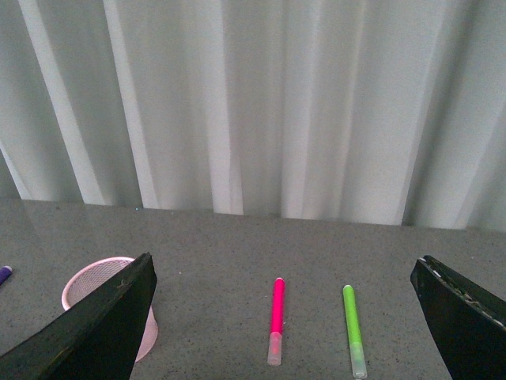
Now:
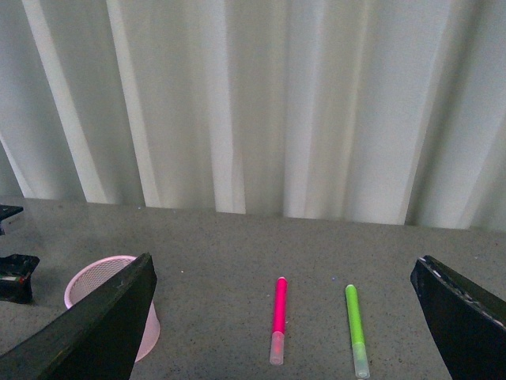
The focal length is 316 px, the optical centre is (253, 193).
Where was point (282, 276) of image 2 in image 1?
[280, 277]
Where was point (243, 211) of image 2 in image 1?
[241, 212]
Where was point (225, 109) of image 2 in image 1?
[223, 110]
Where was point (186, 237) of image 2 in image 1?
[183, 239]
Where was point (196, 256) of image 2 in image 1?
[194, 257]
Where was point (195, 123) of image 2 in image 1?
[193, 125]
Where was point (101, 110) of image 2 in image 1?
[99, 111]
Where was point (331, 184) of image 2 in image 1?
[328, 184]
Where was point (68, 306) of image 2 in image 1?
[66, 308]
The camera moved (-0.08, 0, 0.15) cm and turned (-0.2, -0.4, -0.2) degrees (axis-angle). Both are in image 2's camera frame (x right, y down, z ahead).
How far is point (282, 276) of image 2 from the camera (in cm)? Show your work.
Same point in image 1: (280, 277)
Lens distortion: small
With the camera's turn undone = (280, 277) rotated by (0.2, 0.4, 0.2) degrees = (282, 276)
Disparity in x = 282 - 282 = 0 px, too small to triangulate
Depth ≈ 49.3 cm
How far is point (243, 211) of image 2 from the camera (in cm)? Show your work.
Same point in image 1: (241, 212)
Lens distortion: small
With the camera's turn undone = (241, 212) rotated by (0.2, 0.4, 0.2) degrees = (243, 211)
Disparity in x = 243 - 243 = 0 px, too small to triangulate
Depth ≈ 66.5 cm
